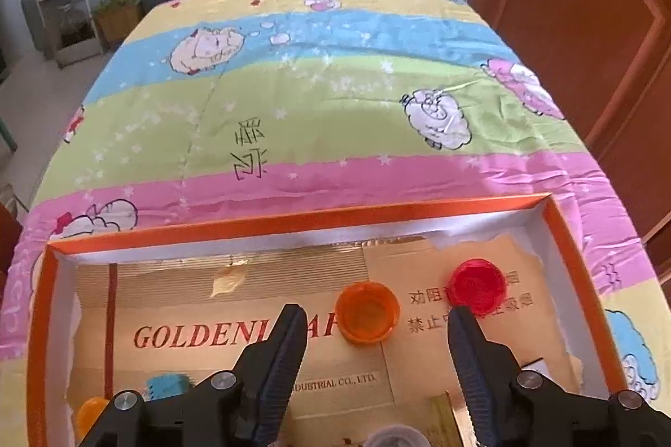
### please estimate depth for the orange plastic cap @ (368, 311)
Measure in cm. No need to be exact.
about 17 cm

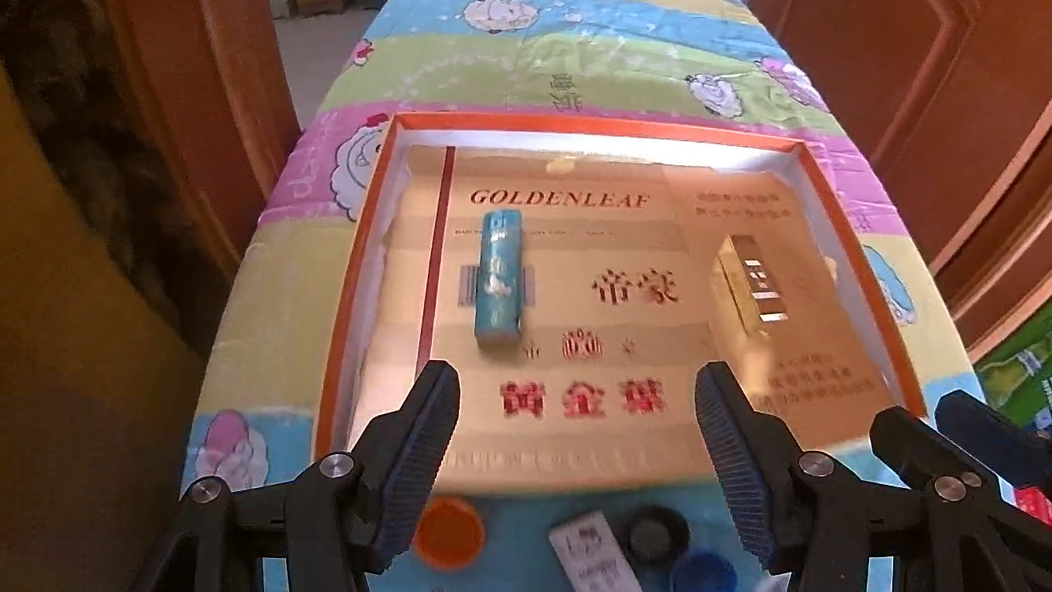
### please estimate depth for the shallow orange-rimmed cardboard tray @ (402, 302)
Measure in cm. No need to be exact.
about 24 cm

